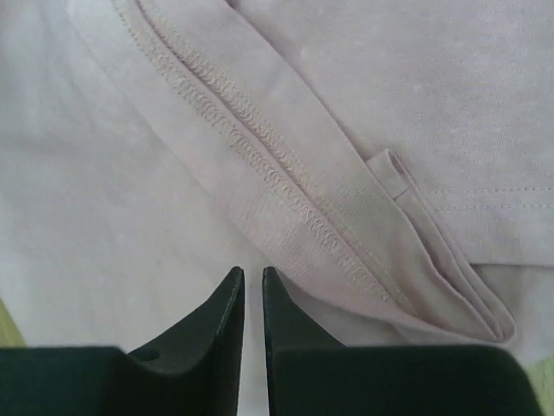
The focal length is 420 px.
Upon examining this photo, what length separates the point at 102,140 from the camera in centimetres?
19.8

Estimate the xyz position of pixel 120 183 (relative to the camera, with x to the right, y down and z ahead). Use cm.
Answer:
(-7.6, -1.2, 20.0)

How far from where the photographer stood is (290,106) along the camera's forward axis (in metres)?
0.164

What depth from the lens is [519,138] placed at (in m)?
0.144

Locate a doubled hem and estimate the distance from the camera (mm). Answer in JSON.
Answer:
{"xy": [277, 178], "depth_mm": 167}

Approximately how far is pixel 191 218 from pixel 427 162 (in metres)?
0.103

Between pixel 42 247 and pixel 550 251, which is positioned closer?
pixel 550 251

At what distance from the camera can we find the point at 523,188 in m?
0.145

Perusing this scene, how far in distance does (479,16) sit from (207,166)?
11.5cm

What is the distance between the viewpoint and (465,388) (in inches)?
1.23

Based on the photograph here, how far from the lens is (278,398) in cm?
4.2

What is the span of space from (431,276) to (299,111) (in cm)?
8.0

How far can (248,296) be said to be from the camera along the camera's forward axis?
0.615 feet

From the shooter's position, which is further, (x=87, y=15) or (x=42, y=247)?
(x=42, y=247)

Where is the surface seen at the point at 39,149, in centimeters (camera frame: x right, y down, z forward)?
(-12.4, -3.0, 21.3)

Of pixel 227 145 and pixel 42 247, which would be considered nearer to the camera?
pixel 227 145

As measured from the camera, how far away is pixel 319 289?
169mm

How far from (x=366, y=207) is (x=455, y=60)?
0.197ft
